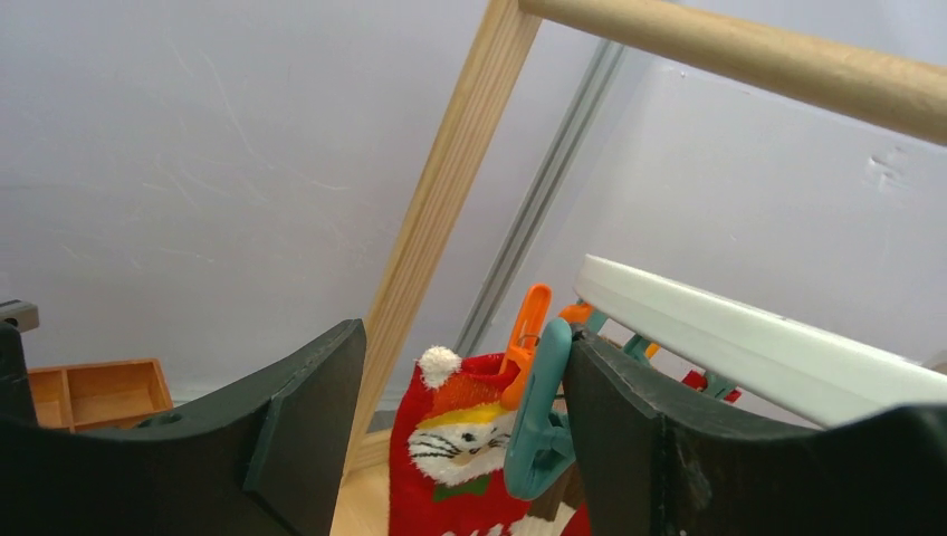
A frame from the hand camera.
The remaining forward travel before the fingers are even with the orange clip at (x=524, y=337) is 0.03 metres.
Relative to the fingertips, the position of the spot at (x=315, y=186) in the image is higher.
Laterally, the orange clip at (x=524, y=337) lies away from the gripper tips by 0.03 metres right.
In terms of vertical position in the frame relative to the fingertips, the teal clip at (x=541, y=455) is further down.
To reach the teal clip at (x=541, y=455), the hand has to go right.
